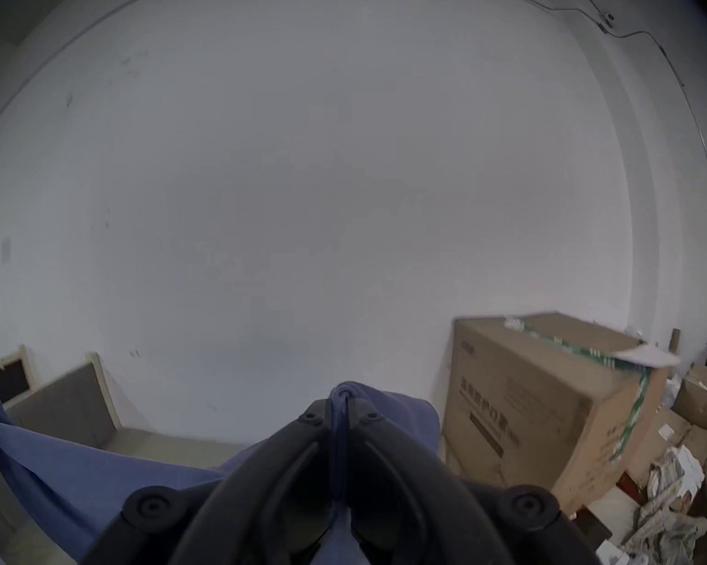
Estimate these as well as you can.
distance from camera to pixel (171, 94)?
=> About 69.8 centimeters.
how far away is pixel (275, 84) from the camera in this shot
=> Maybe 74.0 centimeters.
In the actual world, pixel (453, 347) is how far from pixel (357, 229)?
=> 54.3 centimeters
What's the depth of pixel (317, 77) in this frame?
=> Its depth is about 75.1 centimeters.
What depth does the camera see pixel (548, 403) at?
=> The camera is 40.6 centimeters from pixel (548, 403).
